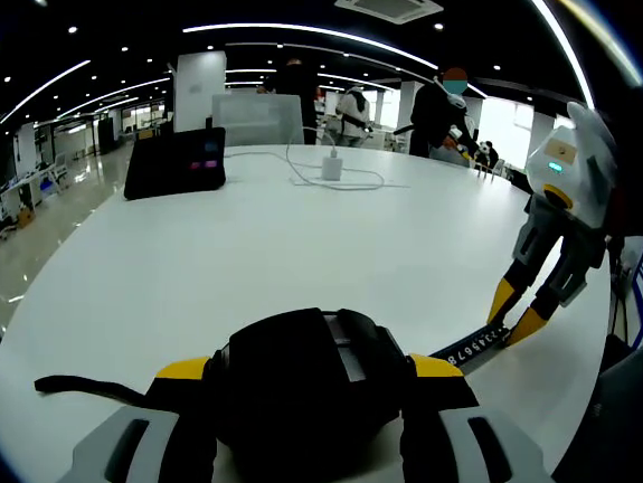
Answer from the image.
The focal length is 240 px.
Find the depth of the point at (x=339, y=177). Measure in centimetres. 52.6
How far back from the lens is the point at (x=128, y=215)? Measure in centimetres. 32.2
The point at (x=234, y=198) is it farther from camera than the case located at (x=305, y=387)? Yes.
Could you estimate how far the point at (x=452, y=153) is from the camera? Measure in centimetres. 129.9
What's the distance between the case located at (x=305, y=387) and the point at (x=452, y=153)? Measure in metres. 1.627
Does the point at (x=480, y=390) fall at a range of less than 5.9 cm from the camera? No.
